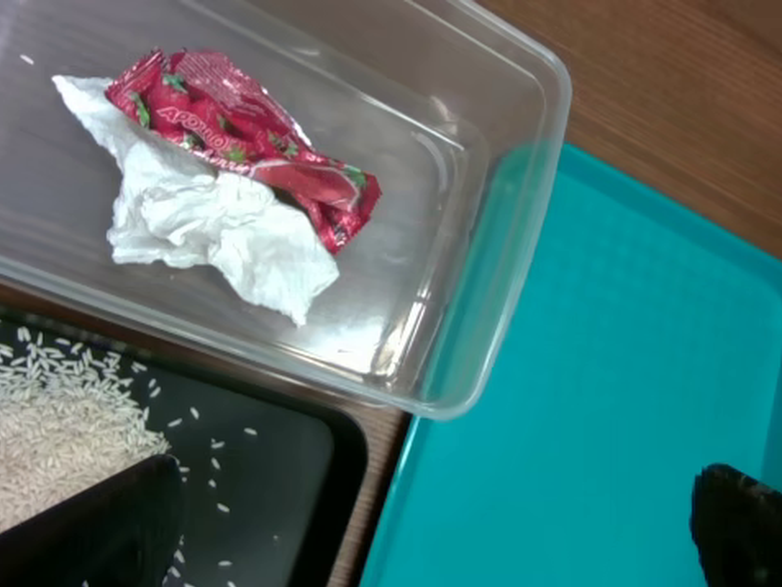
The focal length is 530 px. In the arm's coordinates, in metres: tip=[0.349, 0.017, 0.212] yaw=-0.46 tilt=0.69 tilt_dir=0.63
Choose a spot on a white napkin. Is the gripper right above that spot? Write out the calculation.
White napkin: pixel (210, 238)
Going straight down, the gripper lands at: (297, 408)
Gap right in the picture ≈ -0.049 m
Gap up in the picture ≈ 0.085 m
Picture right, in the arm's axes = (cos(yaw), sin(yaw)) = (cos(-0.46), sin(-0.46)) = (0.896, -0.444)
Picture up, in the arm's axes = (-sin(yaw), cos(yaw)) = (0.444, 0.896)
Move = gap right * picture right + gap up * picture up = -0.049 * (0.896, -0.444) + 0.085 * (0.444, 0.896) = (-0.006, 0.098) m
Target = tip + move = (0.349, 0.017) + (-0.006, 0.098) = (0.343, 0.115) m
Length of the move = sqrt((-0.006)^2 + 0.098^2) = 0.098 m
Lined up (within 0.02 m)? 0.098 >= 0.02, so no
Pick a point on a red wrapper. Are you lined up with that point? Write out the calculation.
Red wrapper: pixel (243, 133)
Going straight down, the gripper lands at: (297, 408)
Gap right in the picture ≈ -0.037 m
Gap up in the picture ≈ 0.138 m
Picture right, in the arm's axes = (cos(yaw), sin(yaw)) = (cos(-0.46), sin(-0.46)) = (0.896, -0.444)
Picture up, in the arm's axes = (-sin(yaw), cos(yaw)) = (0.444, 0.896)
Move = gap right * picture right + gap up * picture up = -0.037 * (0.896, -0.444) + 0.138 * (0.444, 0.896) = (0.028, 0.140) m
Target = tip + move = (0.349, 0.017) + (0.028, 0.140) = (0.377, 0.157) m
Length of the move = sqrt(0.028^2 + 0.140^2) = 0.143 m
Lined up (within 0.02 m)? 0.143 >= 0.02, so no
